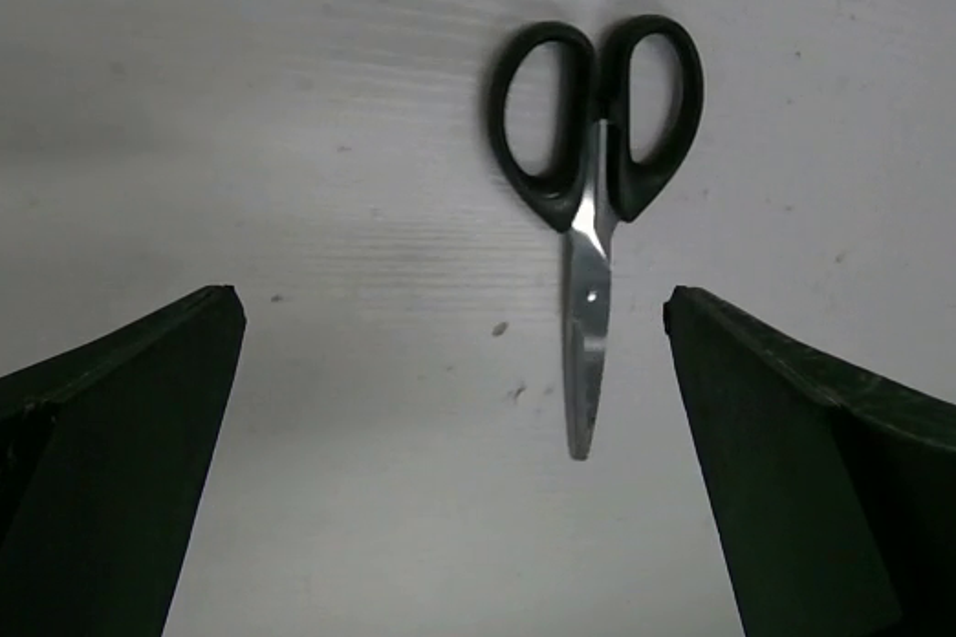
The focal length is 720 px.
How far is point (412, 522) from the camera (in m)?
0.252
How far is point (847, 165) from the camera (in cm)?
24.1
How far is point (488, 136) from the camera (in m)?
0.202
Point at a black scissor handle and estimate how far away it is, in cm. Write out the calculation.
Position in the image: (552, 193)
Edge pixels: (529, 206), (546, 22)
Apparent span = √((546 - 529)² + (206 - 22)²) = 185 px
Physical span ≈ 5.1 cm
Depth = focal length · physical span / apparent span = 720 · 5.1 / 185 = 19.8 cm
